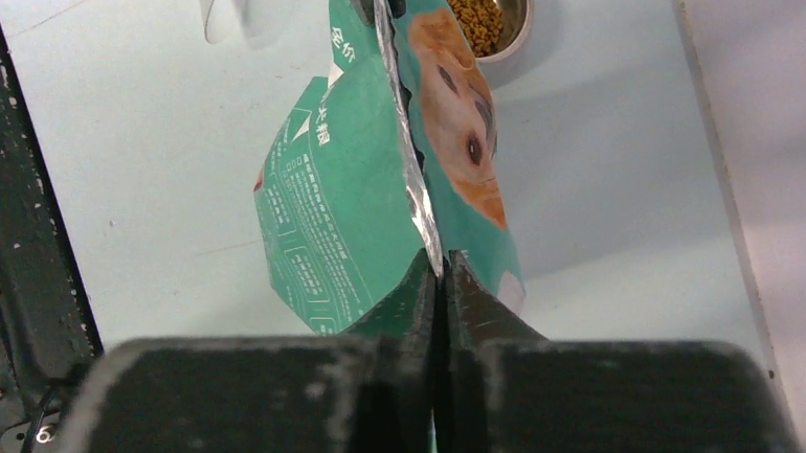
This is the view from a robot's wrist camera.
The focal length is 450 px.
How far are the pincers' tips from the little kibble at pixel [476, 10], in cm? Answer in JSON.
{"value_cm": 40.0}
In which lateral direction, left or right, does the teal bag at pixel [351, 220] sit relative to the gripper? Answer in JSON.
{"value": "left"}
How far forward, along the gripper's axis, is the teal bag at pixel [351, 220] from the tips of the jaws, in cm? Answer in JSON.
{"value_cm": 2.7}
